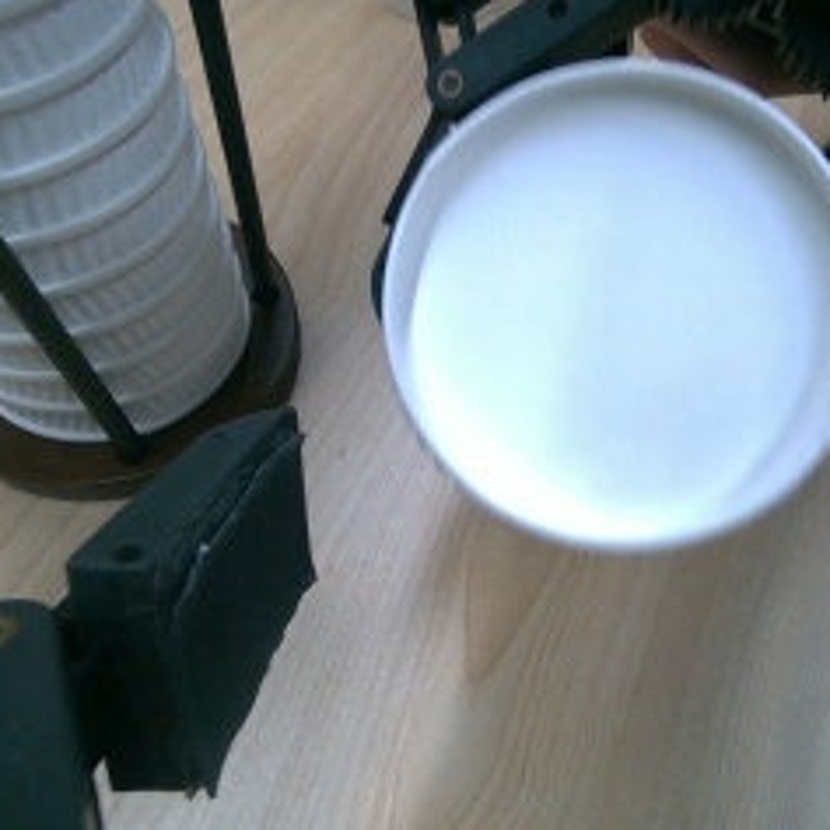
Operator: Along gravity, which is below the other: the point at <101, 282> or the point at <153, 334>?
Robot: point at <153, 334>
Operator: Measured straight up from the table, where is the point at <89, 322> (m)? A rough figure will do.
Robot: 0.06
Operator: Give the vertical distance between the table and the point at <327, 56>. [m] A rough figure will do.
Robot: 0.00
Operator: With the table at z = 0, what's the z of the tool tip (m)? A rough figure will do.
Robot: 0.11
